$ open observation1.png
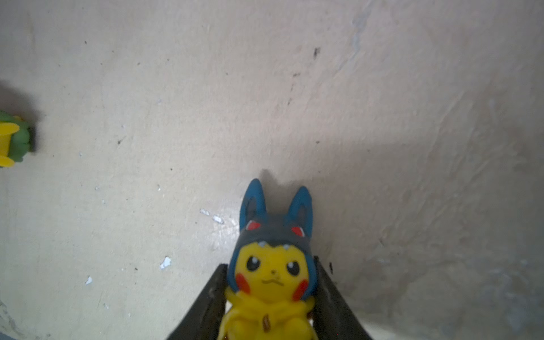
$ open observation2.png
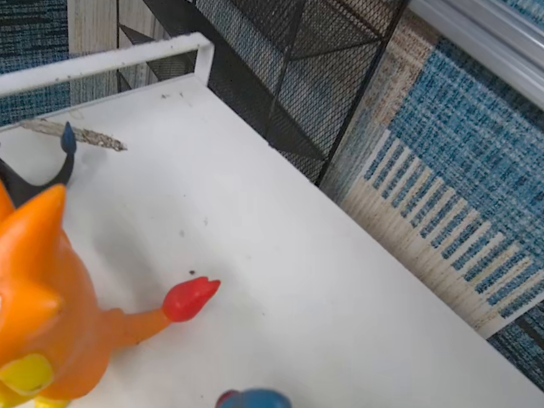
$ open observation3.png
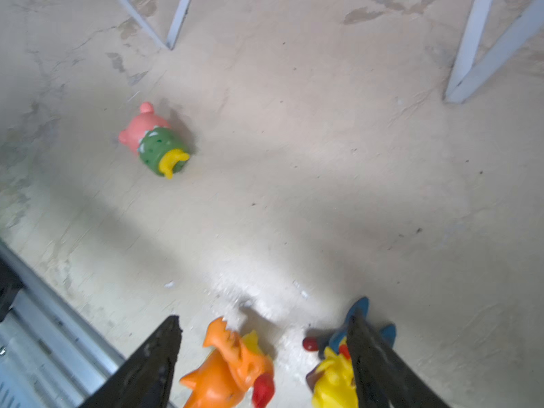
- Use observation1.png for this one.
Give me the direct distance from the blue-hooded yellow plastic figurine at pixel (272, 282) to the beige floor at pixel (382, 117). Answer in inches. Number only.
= 3.2
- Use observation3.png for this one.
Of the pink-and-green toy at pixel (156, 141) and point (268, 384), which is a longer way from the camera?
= pink-and-green toy at pixel (156, 141)
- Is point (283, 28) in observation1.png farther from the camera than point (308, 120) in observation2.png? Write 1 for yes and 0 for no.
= 0
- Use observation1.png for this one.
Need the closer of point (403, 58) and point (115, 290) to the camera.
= point (403, 58)
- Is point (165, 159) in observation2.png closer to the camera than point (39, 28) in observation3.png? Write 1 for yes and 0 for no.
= 1
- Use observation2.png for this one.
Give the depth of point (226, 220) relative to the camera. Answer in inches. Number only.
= 7.8
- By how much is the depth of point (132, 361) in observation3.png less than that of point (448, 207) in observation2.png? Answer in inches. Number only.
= 15.5
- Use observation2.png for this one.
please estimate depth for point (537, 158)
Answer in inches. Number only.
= 15.7
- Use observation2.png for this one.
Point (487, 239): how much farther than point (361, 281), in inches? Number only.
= 9.5
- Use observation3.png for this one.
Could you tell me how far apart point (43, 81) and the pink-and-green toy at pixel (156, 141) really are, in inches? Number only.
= 10.2
